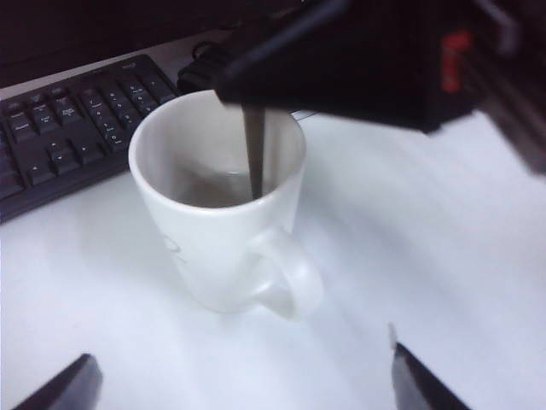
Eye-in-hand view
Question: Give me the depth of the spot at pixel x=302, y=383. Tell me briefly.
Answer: 235 mm from the camera.

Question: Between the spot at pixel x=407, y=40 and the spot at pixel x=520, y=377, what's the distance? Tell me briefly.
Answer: Looks like 224 mm.

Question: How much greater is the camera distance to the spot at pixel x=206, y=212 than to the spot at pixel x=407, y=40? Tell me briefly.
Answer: The spot at pixel x=206, y=212 sits 36 mm further back.

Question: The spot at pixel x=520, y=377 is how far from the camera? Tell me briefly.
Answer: It's about 240 mm away.

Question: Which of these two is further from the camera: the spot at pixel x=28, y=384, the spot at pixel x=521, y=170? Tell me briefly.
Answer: The spot at pixel x=521, y=170, it's more distant.

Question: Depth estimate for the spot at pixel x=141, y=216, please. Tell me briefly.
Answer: Somewhere near 309 mm.

